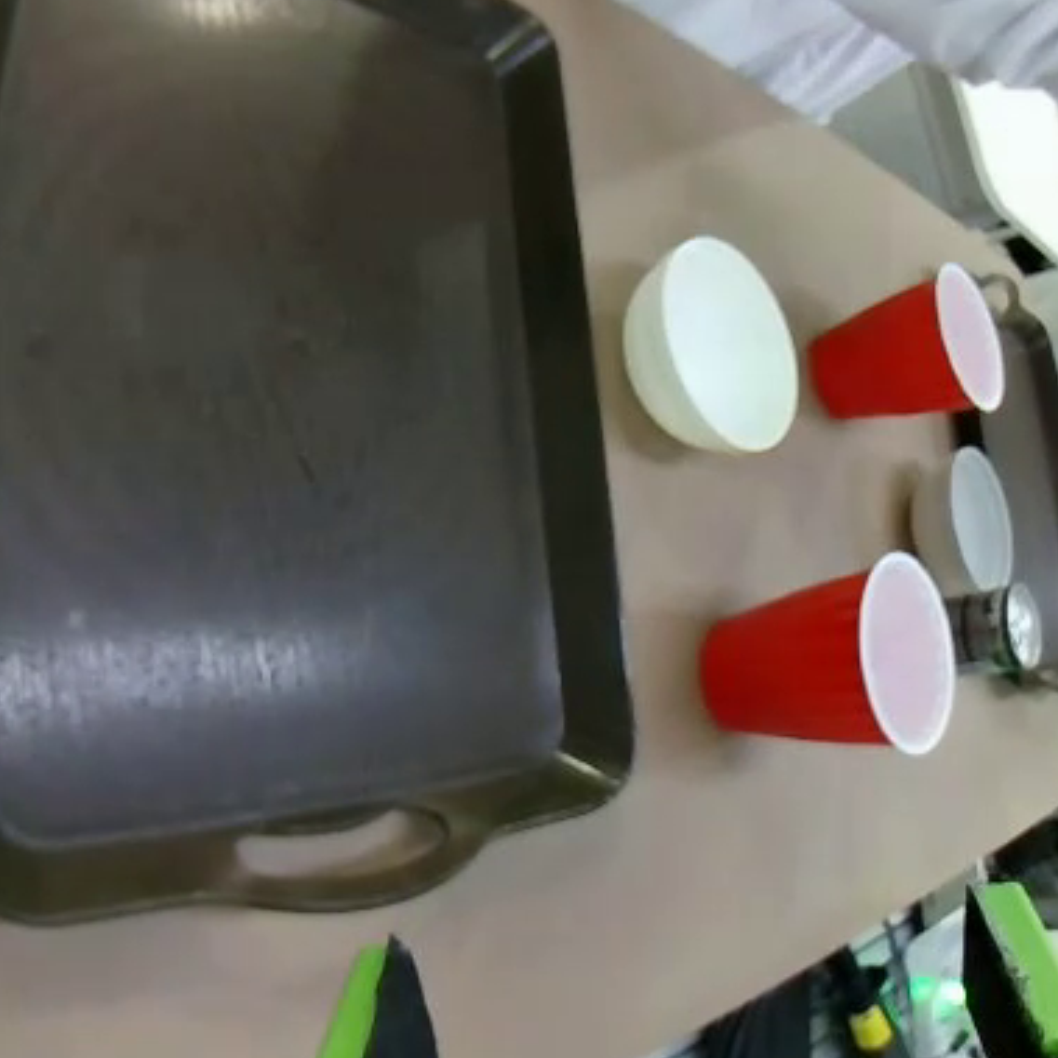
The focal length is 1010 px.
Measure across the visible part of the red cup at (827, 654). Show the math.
Real span ≈ 13.2 cm
Edge pixels: (702, 654), (953, 654)
Apparent span = 953 - 702 = 251 px
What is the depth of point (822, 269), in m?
0.707
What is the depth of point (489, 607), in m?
0.413
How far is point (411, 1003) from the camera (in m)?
0.131
